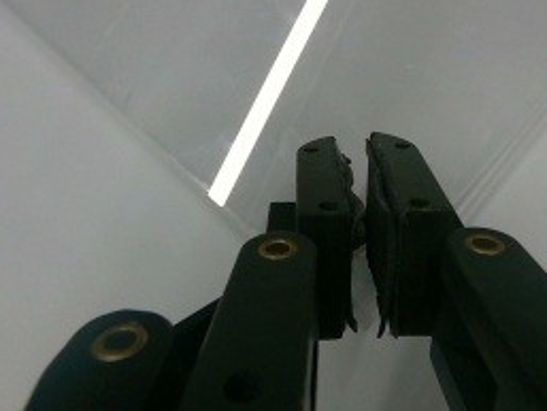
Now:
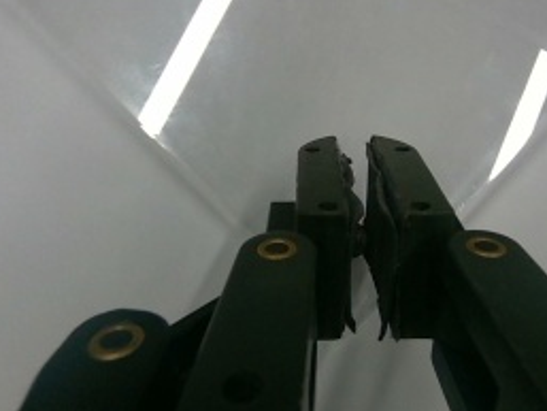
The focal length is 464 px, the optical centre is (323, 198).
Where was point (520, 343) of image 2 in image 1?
on the gripper
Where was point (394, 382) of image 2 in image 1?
out of view
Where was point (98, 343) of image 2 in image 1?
on the gripper
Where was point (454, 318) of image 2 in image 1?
on the gripper
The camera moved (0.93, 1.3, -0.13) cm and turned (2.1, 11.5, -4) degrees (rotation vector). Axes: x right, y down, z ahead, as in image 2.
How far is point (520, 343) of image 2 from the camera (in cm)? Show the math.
In image 1: it moves with the camera, so can't triangulate
Depth ≈ 5.6 cm
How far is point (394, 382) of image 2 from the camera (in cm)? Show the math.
In image 1: out of view, so can't triangulate
Depth ≈ 10.7 cm
